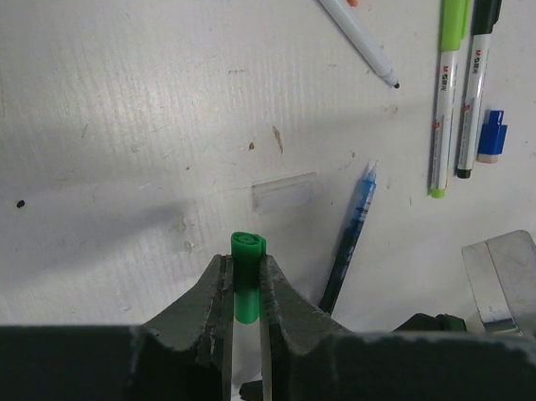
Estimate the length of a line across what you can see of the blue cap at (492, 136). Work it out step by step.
Physical span ≈ 3.3 cm
Endpoints: (490, 154), (497, 110)
Span in pixels = √((497 - 490)² + (154 - 110)²) = 45 px
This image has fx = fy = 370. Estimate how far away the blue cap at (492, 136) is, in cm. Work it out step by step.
Distance = focal length · physical span / span in pixels = 370 · 3.3 / 45 = 27.1 cm
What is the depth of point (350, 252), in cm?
23.8
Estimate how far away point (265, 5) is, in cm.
17.1
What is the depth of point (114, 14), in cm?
14.1
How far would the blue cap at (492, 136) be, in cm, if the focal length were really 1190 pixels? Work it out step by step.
Distance = focal length · physical span / span in pixels = 1190 · 3.3 / 45 = 87.3 cm
